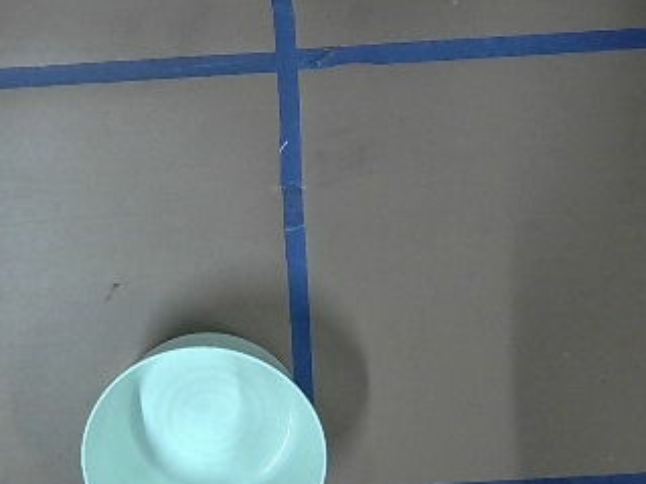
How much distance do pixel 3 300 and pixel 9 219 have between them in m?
0.044

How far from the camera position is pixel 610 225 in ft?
1.580

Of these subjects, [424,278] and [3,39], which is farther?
[424,278]

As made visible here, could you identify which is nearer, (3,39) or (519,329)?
(3,39)

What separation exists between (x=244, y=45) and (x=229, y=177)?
0.065m

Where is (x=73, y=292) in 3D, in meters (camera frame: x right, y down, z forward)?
(-0.128, 0.026, 0.480)

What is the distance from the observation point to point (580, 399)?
20.12 inches

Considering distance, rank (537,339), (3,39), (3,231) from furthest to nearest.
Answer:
(537,339), (3,231), (3,39)

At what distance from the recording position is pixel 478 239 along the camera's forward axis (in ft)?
1.578

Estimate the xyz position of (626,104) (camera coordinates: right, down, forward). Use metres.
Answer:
(0.148, -0.067, 0.463)

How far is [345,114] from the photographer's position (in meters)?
0.458

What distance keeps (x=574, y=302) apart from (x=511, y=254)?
0.043m

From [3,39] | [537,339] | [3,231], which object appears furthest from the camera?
[537,339]

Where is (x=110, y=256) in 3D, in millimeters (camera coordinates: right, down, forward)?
(-108, 7, 475)

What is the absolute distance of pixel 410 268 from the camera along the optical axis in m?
0.484

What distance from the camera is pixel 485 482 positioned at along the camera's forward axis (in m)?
0.524

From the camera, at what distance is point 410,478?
52.1cm

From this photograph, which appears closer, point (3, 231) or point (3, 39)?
point (3, 39)

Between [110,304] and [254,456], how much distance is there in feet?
0.369

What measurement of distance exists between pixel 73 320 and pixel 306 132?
15.6 cm

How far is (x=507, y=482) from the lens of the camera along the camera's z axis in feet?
1.722

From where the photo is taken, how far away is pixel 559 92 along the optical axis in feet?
1.506

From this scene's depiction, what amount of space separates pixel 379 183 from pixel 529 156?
75 millimetres
